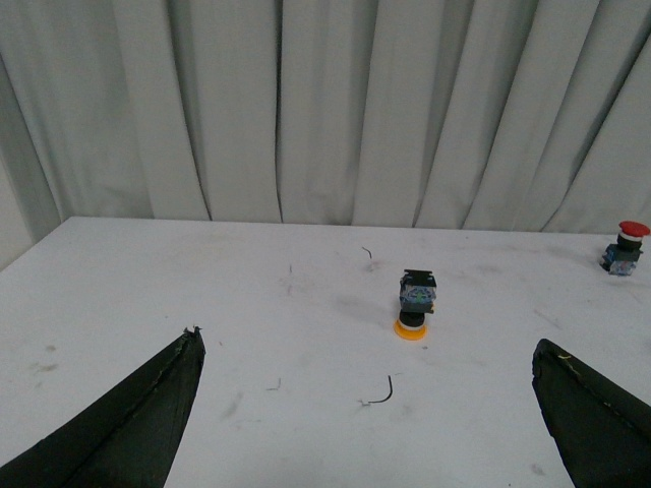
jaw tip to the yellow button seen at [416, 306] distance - 14 inches
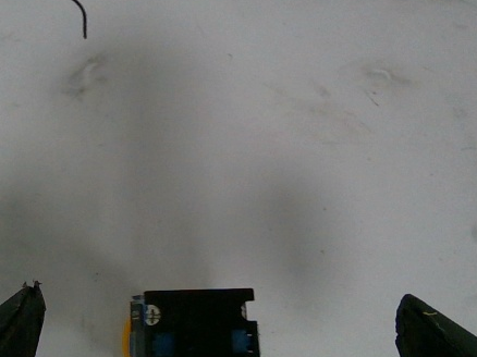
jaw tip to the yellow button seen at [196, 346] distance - 1 inch
